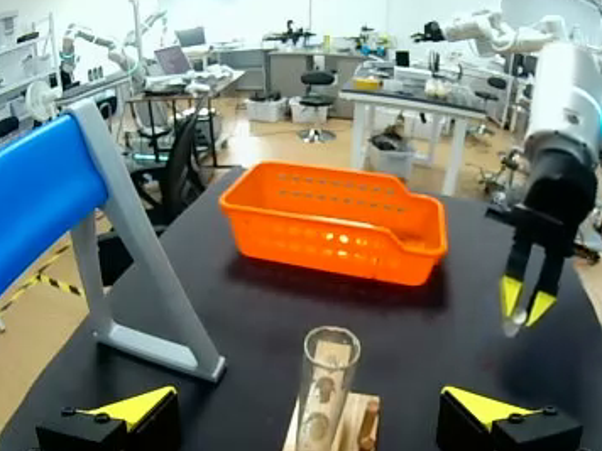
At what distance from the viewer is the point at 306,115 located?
3.531m

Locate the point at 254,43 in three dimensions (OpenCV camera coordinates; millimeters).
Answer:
(-715, -2837, 5014)

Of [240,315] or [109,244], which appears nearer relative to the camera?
[240,315]

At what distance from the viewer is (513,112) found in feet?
12.958

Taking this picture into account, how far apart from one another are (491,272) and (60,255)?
2.151 m

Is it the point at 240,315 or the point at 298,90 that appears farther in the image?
the point at 298,90

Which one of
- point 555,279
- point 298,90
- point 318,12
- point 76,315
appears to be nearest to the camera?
point 555,279

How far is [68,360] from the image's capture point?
0.334 metres

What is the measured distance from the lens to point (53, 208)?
7.27 inches

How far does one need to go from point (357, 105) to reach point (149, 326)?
59.41 inches

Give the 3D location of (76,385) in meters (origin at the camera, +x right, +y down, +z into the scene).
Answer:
(-0.247, 0.168, 0.307)

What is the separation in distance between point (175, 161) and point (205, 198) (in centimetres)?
35.7

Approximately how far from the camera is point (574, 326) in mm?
375

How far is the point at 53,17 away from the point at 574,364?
5338mm

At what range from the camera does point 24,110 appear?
314.6 centimetres

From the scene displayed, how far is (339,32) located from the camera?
459.7cm

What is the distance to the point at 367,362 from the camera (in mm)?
352

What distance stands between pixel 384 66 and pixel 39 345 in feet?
8.565

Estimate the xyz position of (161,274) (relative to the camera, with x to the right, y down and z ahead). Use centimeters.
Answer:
(-11.2, 3.8, 27.0)

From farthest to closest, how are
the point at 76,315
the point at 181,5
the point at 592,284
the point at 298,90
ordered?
the point at 181,5 → the point at 298,90 → the point at 592,284 → the point at 76,315

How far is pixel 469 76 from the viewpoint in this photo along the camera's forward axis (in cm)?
390.5

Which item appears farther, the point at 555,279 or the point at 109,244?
the point at 109,244

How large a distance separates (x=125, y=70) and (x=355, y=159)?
189.7cm
